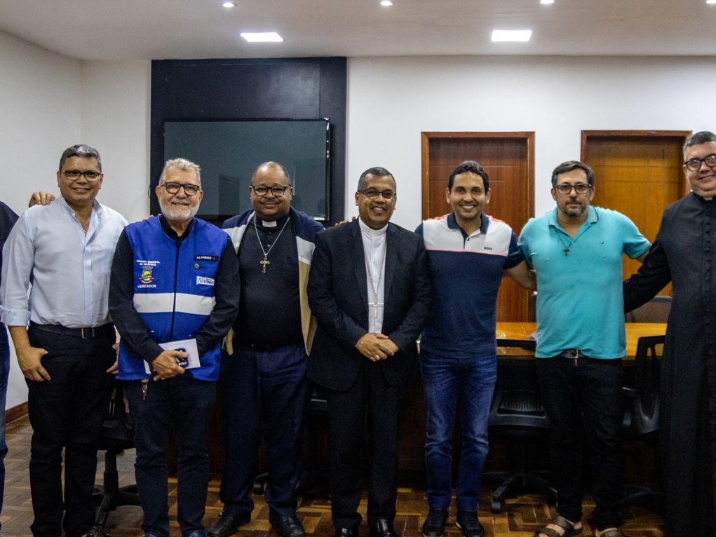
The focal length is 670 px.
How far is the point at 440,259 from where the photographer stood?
3138 mm

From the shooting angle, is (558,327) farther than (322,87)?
No

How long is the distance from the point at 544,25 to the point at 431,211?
2.09m

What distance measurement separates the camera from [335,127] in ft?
21.3

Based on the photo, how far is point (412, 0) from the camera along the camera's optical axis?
180 inches

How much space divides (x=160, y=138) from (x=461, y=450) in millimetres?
4587

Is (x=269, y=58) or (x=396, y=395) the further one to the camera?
(x=269, y=58)

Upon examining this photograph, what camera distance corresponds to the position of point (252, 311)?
10.5 feet

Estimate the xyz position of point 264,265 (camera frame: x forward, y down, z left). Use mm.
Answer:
(3205, -16, 436)

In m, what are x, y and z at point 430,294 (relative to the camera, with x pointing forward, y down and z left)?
(3.11, 0.12, -0.34)

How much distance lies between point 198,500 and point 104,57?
192 inches

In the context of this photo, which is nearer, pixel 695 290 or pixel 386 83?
pixel 695 290

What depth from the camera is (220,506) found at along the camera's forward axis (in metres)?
3.85

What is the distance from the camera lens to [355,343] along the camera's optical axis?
3.00 m

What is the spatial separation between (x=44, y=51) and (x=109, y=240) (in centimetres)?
401

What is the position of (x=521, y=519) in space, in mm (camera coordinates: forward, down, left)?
(3561, 1332, -872)

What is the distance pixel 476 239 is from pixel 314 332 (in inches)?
35.1

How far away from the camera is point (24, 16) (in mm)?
5215

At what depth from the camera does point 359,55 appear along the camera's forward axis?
6369 millimetres

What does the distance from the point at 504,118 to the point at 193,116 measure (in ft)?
9.88

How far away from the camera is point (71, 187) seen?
3033mm
